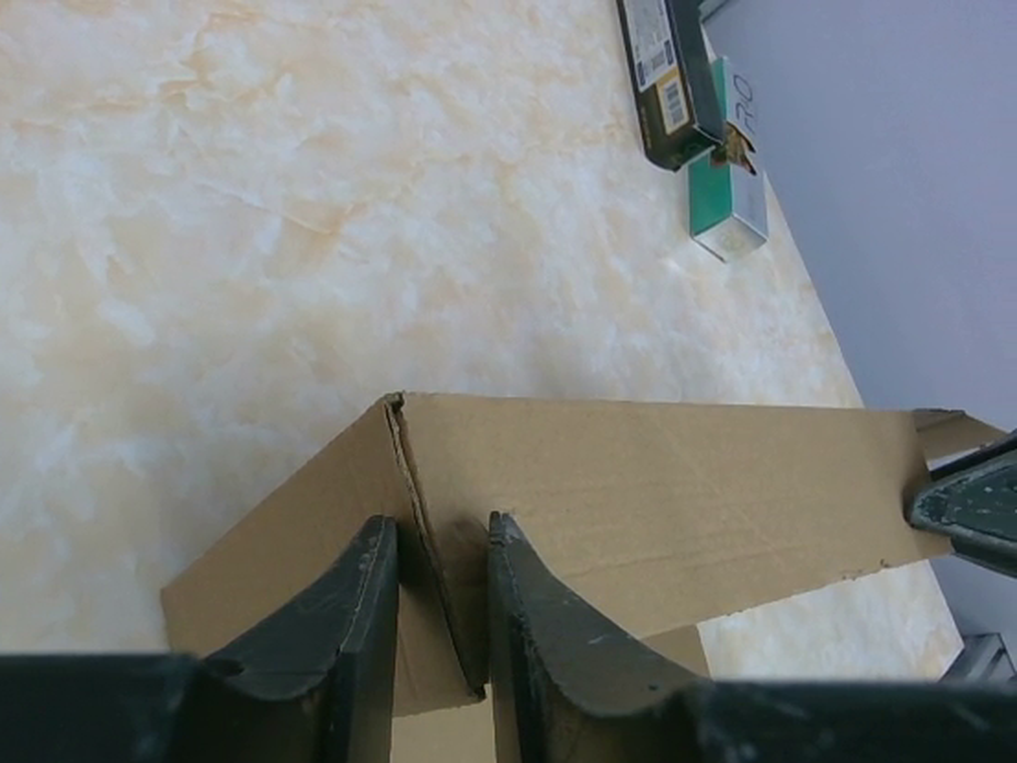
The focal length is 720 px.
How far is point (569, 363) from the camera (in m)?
0.458
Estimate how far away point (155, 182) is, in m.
0.328
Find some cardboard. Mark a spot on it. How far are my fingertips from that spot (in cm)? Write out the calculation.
Where the fingertips would meet: at (442, 535), depth ≈ 14.9 cm
Cardboard: at (683, 515), depth ≈ 19.1 cm
Ahead = object depth − fingertip depth = 19.1 − 14.9 = 4.2 cm
Right of the fingertips ≈ 6.4 cm
Down from the fingertips ≈ 0.0 cm
Straight-line distance = √(ahead² + right² + down²) = √(4.2² + 6.4² + 0.0²) = 7.7 cm
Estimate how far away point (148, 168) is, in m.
0.328
